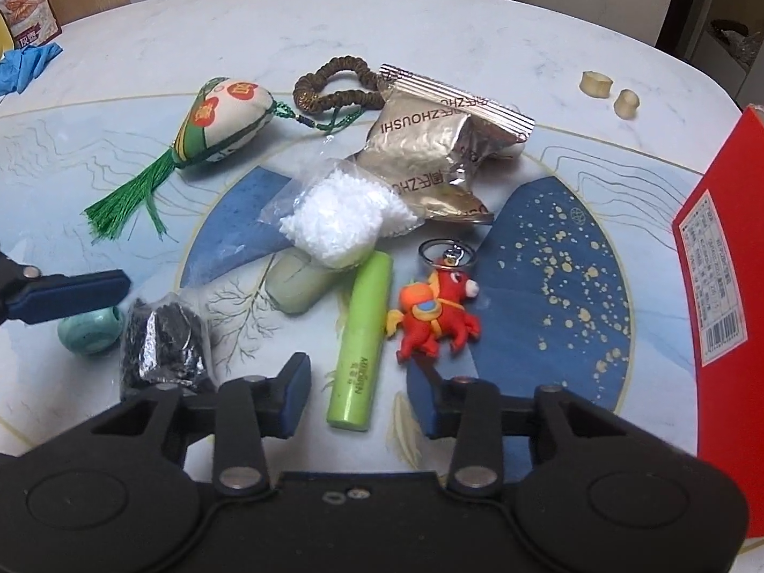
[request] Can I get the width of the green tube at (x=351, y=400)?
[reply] 1.7 cm
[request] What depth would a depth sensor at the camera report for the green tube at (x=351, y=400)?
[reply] 15.1 cm
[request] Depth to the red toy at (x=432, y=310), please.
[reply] 17.1 cm
